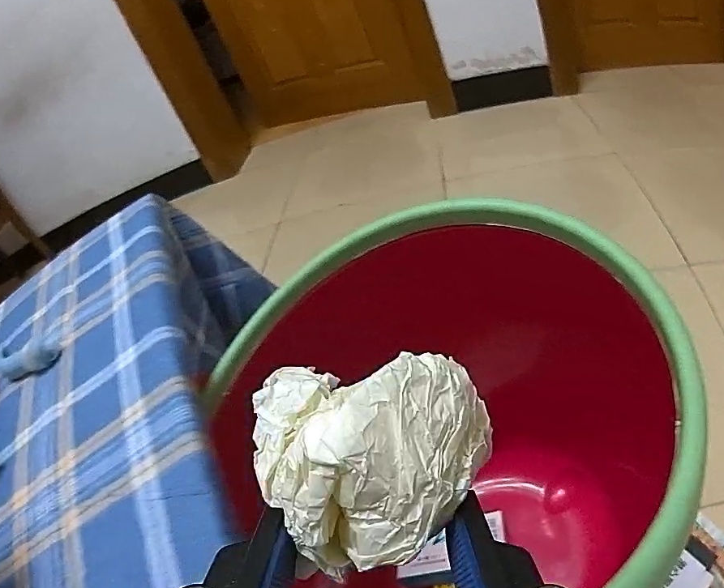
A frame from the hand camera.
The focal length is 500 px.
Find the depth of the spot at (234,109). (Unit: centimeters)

225.1

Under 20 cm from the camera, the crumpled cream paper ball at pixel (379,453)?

yes

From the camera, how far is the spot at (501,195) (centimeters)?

123.7

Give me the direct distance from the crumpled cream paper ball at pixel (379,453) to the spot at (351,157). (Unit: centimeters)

167.6

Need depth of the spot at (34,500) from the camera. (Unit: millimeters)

193

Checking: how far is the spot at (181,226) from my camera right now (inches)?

18.2

